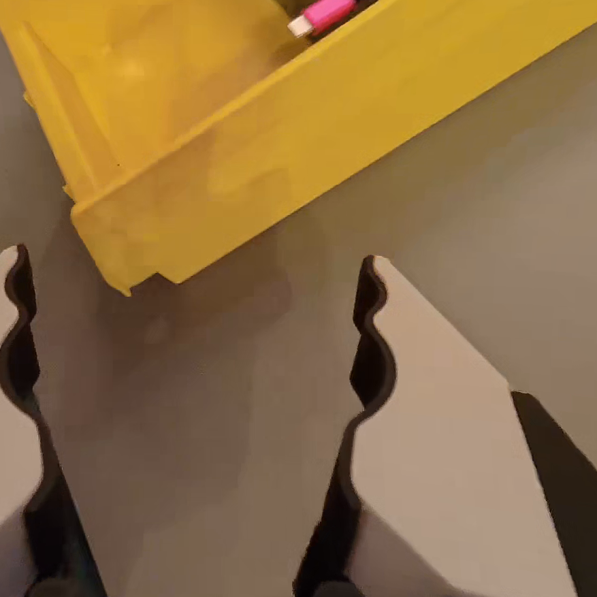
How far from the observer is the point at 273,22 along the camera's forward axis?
327mm

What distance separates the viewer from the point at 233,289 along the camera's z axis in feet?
0.903

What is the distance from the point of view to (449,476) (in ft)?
0.258

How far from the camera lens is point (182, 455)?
0.250 meters

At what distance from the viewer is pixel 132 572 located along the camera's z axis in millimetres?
235

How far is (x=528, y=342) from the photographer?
9.57 inches
